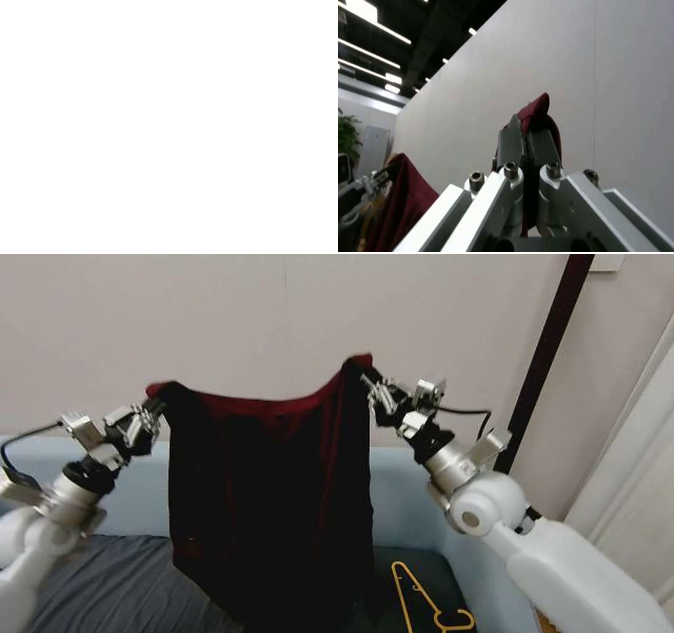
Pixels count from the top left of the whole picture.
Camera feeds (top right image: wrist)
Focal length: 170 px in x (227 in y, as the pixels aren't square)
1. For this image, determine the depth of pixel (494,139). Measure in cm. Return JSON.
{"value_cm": 107.0}
